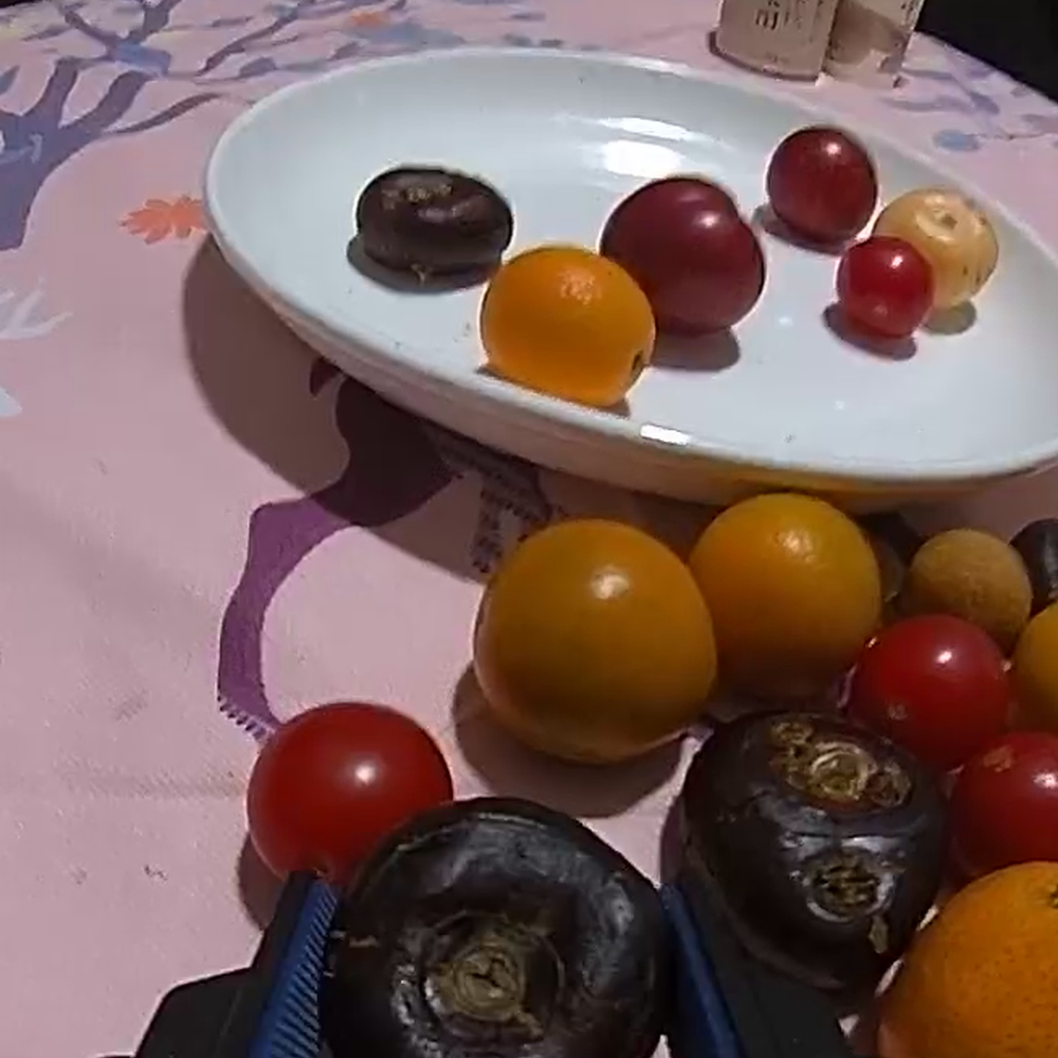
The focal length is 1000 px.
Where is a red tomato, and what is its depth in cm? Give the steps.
Location: (347, 767)
Edges: (256, 850), (415, 724)
Apparent size = sqrt((415 - 256)**2 + (850 - 724)**2) = 203 px
Real size ~ 2.8 cm
Distance = focal length * real size / apparent size = 1000 * 2.8 / 203 = 13.8 cm
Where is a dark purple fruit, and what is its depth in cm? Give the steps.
Location: (490, 1008)
Edges: (334, 936), (664, 1022)
Apparent size = sqrt((664 - 334)**2 + (1022 - 936)**2) = 341 px
Real size ~ 3.9 cm
Distance = focal length * real size / apparent size = 1000 * 3.9 / 341 = 11.4 cm
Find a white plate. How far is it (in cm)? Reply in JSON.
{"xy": [563, 133], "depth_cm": 32.6}
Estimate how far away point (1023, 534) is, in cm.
19.2
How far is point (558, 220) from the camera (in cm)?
28.7
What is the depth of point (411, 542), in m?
0.195
